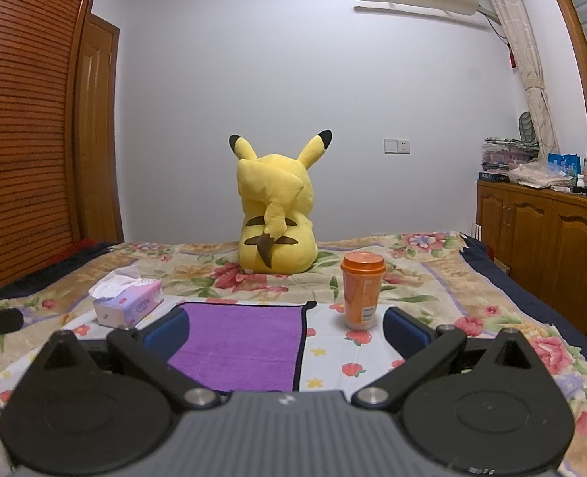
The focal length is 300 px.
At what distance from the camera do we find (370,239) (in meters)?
1.116

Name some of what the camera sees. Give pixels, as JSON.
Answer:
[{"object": "wooden cabinet", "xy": [544, 234]}]

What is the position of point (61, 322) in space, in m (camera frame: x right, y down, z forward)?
(-0.553, 0.199, 0.518)

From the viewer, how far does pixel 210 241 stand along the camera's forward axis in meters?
1.948

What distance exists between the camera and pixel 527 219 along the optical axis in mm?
1159

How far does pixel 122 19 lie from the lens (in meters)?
1.581

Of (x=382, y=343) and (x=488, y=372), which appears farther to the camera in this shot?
(x=382, y=343)

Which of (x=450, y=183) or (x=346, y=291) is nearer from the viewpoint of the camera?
(x=346, y=291)

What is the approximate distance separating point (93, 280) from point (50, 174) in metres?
0.451

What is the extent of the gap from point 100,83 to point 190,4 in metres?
0.867

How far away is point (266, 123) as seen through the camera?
1.745 m

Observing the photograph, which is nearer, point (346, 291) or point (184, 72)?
point (346, 291)

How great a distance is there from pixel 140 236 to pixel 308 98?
153.5cm

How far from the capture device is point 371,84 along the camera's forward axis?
1.629 meters

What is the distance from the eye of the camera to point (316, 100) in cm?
168.8

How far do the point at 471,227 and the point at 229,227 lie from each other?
166.9 centimetres

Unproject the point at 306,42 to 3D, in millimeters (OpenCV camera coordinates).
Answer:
(88, -1265, 1591)

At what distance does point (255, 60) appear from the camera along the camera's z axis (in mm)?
1641
